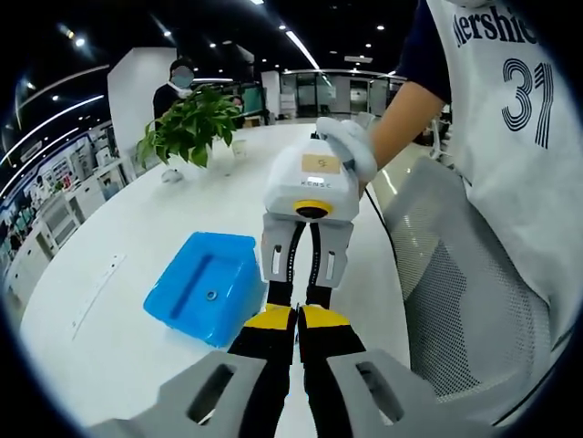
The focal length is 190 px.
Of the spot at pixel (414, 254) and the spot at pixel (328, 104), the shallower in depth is the spot at pixel (414, 254).
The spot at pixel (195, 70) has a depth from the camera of 365.0 cm.
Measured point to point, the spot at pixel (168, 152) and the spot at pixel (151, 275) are 49.2 cm apart.
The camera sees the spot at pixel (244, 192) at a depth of 52.6 cm.
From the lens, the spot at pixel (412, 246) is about 32.1 cm away.
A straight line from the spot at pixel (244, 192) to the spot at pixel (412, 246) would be 44.1 cm long.
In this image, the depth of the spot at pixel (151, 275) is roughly 28.7 cm.
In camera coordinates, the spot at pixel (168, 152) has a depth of 57.0 cm.
